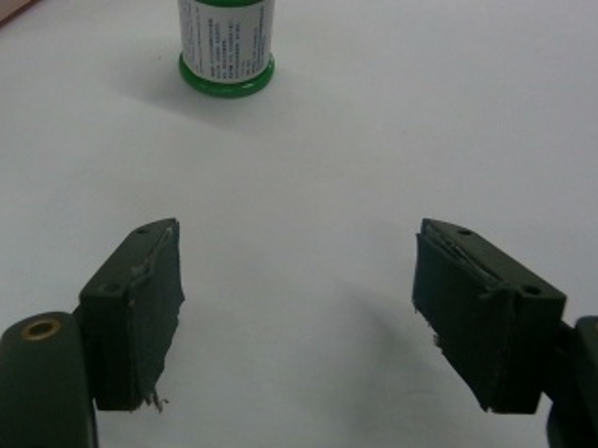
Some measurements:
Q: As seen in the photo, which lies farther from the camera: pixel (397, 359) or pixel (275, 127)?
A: pixel (275, 127)
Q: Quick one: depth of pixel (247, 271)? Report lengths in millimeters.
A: 124
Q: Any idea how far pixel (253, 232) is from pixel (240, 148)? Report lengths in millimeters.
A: 36
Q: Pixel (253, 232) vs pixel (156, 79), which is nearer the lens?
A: pixel (253, 232)
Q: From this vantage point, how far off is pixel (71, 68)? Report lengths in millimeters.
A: 159
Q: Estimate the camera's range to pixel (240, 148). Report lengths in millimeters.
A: 149
